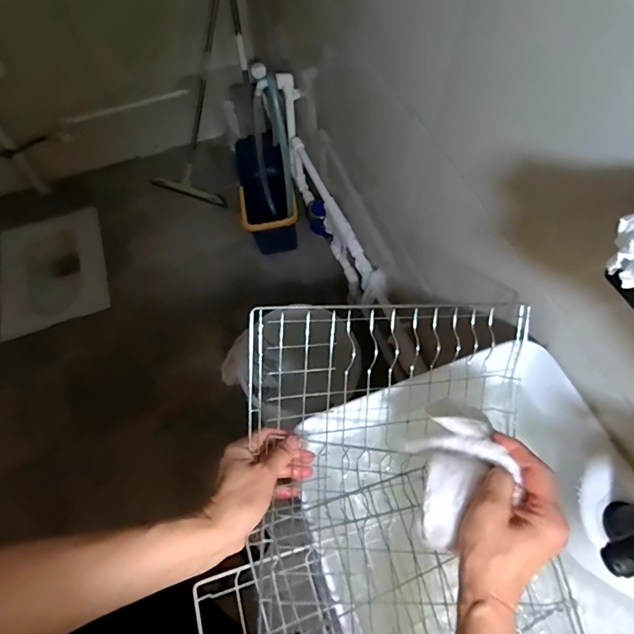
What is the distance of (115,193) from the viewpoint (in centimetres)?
179.3

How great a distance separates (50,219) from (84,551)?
175.3cm

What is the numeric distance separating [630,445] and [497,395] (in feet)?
0.522

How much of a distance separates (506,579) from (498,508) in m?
0.050

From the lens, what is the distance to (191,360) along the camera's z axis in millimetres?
1580

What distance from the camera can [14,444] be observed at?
140.7 centimetres

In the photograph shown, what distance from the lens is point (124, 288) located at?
1627 mm

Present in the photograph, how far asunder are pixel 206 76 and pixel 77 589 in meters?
1.816

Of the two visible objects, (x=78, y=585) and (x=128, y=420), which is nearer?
(x=78, y=585)

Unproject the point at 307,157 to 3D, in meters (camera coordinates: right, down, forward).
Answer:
(-0.030, -0.492, 1.357)

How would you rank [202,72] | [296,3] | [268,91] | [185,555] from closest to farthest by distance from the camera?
1. [185,555]
2. [268,91]
3. [296,3]
4. [202,72]

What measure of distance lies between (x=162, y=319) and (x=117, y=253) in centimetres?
36.1

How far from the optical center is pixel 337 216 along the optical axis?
1245mm

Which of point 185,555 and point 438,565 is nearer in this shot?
point 185,555

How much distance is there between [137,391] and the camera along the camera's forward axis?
153.0 cm

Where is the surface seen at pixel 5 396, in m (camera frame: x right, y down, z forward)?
(-1.013, 0.260, 1.428)

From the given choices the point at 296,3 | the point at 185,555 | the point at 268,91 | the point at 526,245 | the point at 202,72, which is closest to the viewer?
the point at 185,555

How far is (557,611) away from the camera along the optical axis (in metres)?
0.514

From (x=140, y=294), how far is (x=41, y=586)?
4.577 feet

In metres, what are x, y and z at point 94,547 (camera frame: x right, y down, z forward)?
(-0.173, 0.180, 0.343)

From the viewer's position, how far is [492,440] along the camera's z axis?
402mm

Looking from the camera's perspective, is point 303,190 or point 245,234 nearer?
point 303,190

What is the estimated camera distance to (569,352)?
0.569 meters
